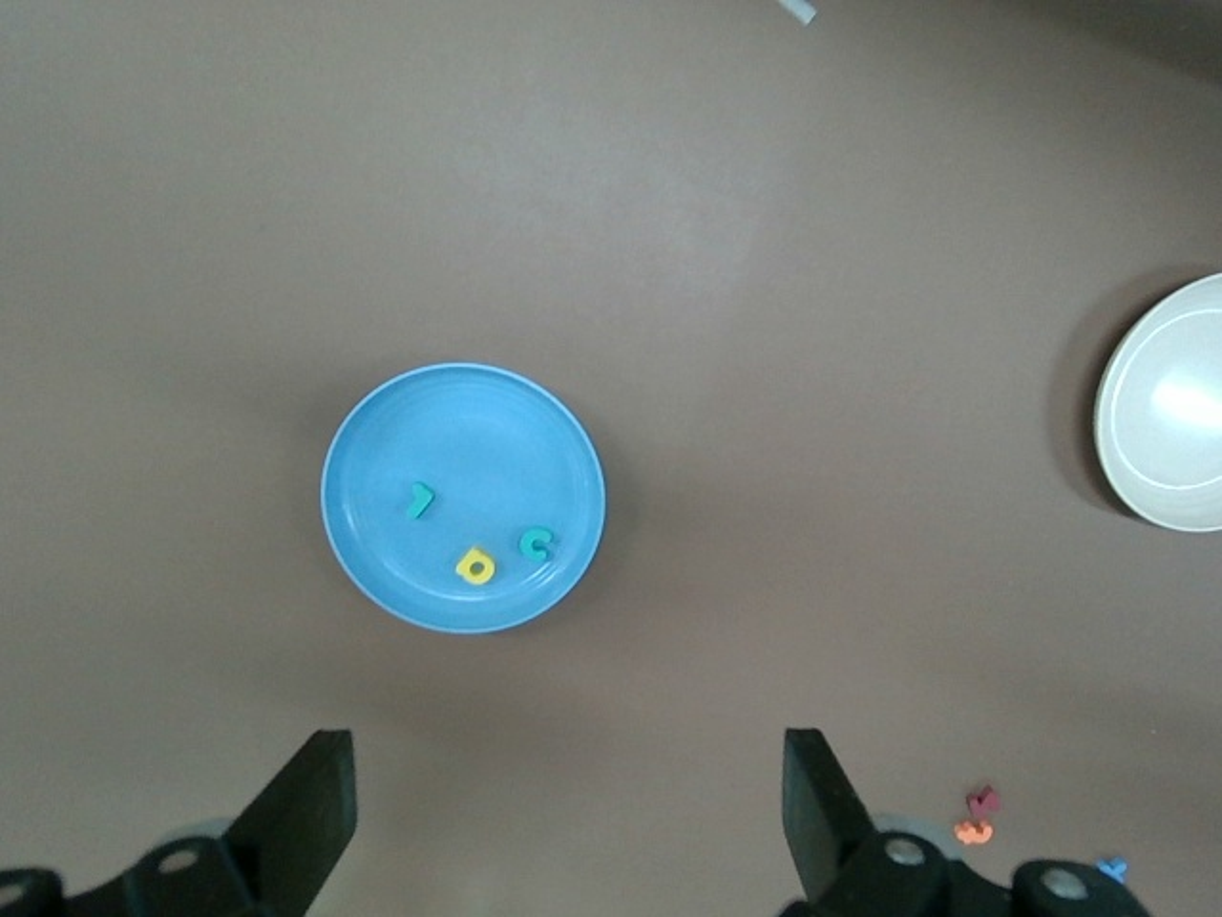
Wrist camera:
How wide is the blue plate, so I know how far to open the claw? Give it in cm.
approximately 19.8 centimetres
Give me the range from the camera to the blue plate. Give it in cm.
approximately 53.7 centimetres
